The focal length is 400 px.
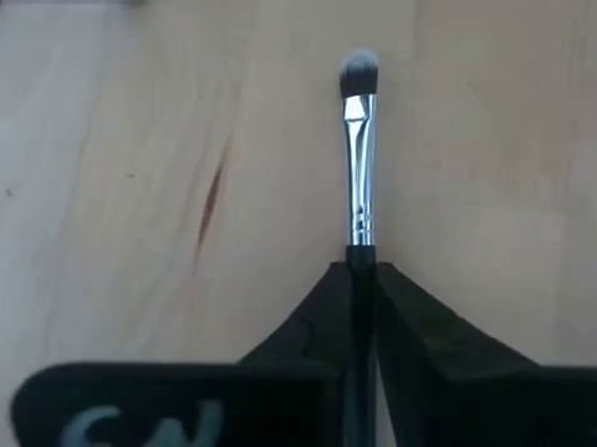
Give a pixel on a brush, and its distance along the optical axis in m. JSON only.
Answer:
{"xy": [357, 148], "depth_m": 0.100}

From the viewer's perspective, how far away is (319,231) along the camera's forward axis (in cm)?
10.1

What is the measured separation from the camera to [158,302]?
10.3cm

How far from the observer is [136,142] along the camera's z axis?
0.107 metres

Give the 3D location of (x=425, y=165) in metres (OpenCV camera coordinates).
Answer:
(0.032, -0.015, 0.099)

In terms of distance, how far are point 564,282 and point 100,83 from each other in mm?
130

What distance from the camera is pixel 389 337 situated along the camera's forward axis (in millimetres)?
82

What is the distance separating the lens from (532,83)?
3.87 inches

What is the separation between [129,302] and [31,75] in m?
0.068

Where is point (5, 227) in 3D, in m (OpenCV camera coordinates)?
(-0.077, 0.001, 0.108)

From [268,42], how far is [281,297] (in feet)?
0.219

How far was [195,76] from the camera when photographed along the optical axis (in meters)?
0.108

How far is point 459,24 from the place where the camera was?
10.2 cm

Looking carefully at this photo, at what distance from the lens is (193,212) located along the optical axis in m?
0.104
